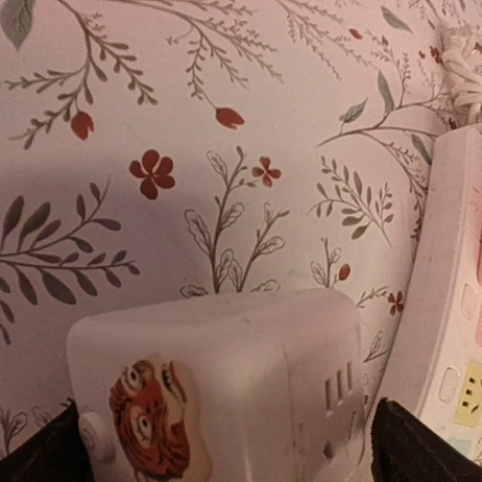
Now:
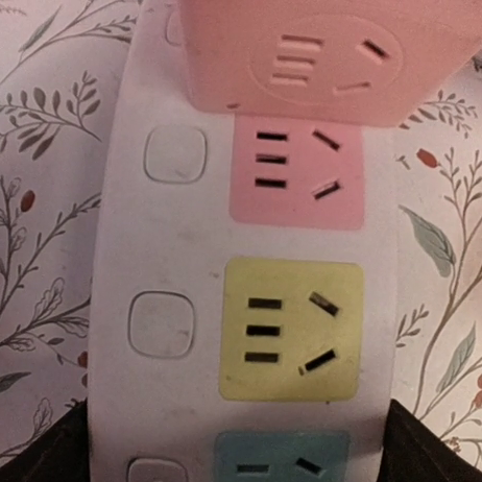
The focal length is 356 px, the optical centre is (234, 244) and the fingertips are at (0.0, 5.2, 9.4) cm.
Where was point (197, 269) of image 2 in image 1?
[463, 361]
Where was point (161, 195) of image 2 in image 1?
[463, 322]
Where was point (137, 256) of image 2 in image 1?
[452, 350]
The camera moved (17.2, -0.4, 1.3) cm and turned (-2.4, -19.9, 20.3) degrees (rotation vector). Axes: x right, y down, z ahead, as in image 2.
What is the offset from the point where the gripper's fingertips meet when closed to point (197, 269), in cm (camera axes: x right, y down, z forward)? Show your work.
Match in image 1: (463, 361)
Lens distortion: too large to triangulate
Depth ≈ 8.1 cm
Right of the camera = (x − centre x) × depth ÷ focal length = (197 − 234) × 8.1 ÷ 356 = -0.8 cm
Down from the camera = (y − centre y) × depth ÷ focal length = (269 − 244) × 8.1 ÷ 356 = 0.6 cm
From the fingertips = (right, down, depth) − fingertips = (-0.8, 0.6, 8.1) − (0.0, 5.2, 9.4) = (-0.8, -4.6, -1.3) cm
Is that point where the fingertips would close? no
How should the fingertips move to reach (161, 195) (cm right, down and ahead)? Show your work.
Match in image 1: (463, 322)
Lens distortion: too large to triangulate
Depth ≈ 8.3 cm
Right of the camera = (x − centre x) × depth ÷ focal length = (161 − 234) × 8.3 ÷ 356 = -1.7 cm
Down from the camera = (y − centre y) × depth ÷ focal length = (195 − 244) × 8.3 ÷ 356 = -1.1 cm
From the fingertips = (right, down, depth) − fingertips = (-1.7, -1.1, 8.3) − (0.0, 5.2, 9.4) = (-1.7, -6.3, -1.1) cm
Is that point where the fingertips would close? no
